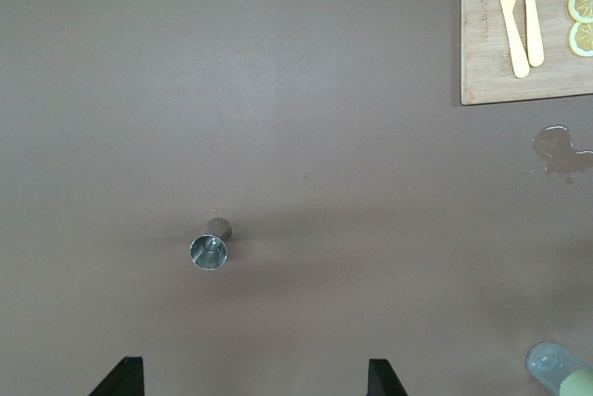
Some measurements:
> Would you say the metal jigger @ (207, 251) is less than 0.18 m from the gripper's fingertips?
No.
